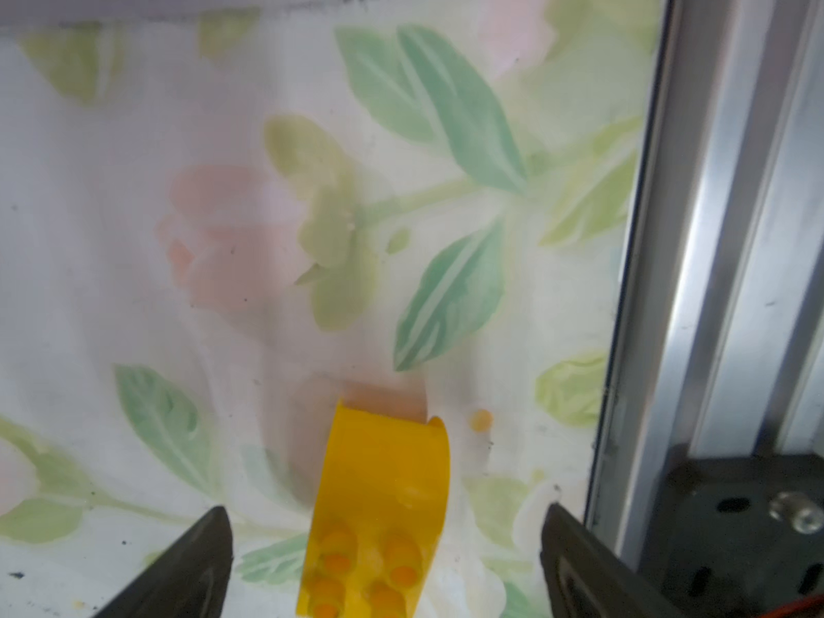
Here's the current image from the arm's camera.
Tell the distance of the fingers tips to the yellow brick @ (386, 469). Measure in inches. 0.5 inches away.
